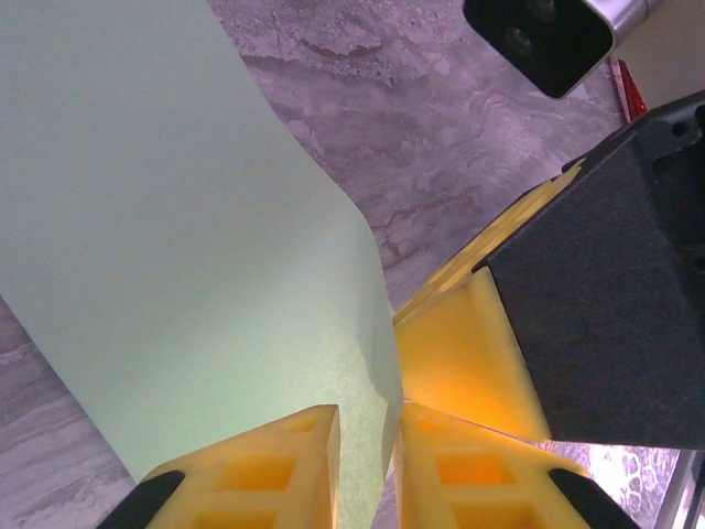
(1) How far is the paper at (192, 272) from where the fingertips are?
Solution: roughly 7.3 cm
